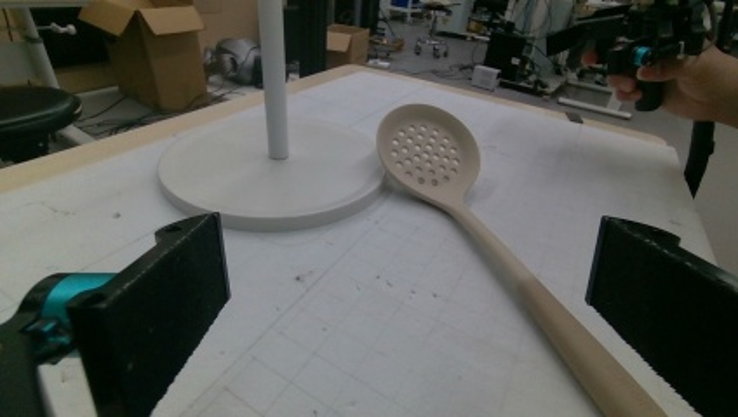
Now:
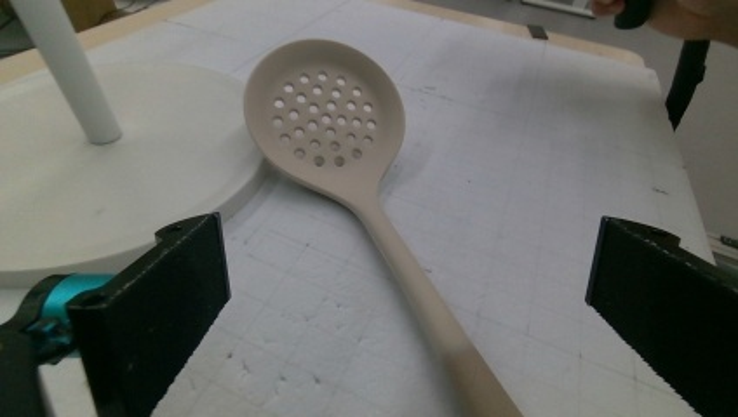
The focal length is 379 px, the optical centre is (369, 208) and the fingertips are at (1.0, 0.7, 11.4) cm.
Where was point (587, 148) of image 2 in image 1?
[617, 195]
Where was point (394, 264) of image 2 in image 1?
[479, 240]
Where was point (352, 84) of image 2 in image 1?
[443, 134]
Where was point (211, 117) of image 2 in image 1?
[343, 150]
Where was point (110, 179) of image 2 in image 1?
[287, 179]
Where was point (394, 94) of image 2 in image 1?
[472, 143]
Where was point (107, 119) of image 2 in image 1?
[285, 143]
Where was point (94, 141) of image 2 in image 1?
[274, 157]
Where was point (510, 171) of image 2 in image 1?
[557, 202]
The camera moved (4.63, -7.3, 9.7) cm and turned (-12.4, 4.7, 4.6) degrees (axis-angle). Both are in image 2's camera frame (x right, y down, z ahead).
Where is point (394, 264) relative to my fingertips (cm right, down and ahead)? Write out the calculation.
Match in image 1: (479, 240)
Lens distortion: small
Without the rotation = (479, 240) rotated by (12.4, -4.7, -4.6) degrees = (446, 150)
Shift in y = 150 - 264 = -114 px
Pixels from centre = 150 - 208 = -58 px
Depth = (focal length × move down - pixels from centre × move ahead) / shift = (379 × (-7.3) - (-58) × 9.7) / (-114) = (-2766.7 - (-562.6)) / (-114) = -2204.1 / (-114) = 19.3 cm
Right of the camera = (x - centre x) × depth / focal length = (394 - 369) × 19.3 / 379 = 1.3 cm
Down from the camera = (y - centre y) × depth / focal length = (264 - 208) × 19.3 / 379 = 2.9 cm
Offset = (right, down, depth) - fingertips = (1.3, 2.9, 19.3) - (1.0, 0.7, 11.4) = (0.3, 2.2, 7.9) cm
Is that point where the fingertips would close? no
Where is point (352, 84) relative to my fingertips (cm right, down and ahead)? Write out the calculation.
Match in image 1: (443, 134)
Lens distortion: small
Without the rotation = (443, 134) rotated by (12.4, -4.7, -4.6) degrees = (405, 40)
Shift in x = 405 - 352 = 53 px
Pixels from centre = 405 - 369 = 36 px
Depth = (focal length × move right - pixels from centre × move ahead) / shift = (379 × 4.63 - 36 × 9.7) / 53 = (1754.77 - 349.2) / 53 = 1405.57 / 53 = 26.5 cm
Right of the camera = (x - centre x) × depth / focal length = (352 - 369) × 26.5 / 379 = -1.2 cm
Down from the camera = (y - centre y) × depth / focal length = (84 - 208) × 26.5 / 379 = -8.7 cm
Offset = (right, down, depth) - fingertips = (-1.2, -8.7, 26.5) - (1.0, 0.7, 11.4) = (-2.2, -9.4, 15.1) cm
Is that point where the fingertips would close? no
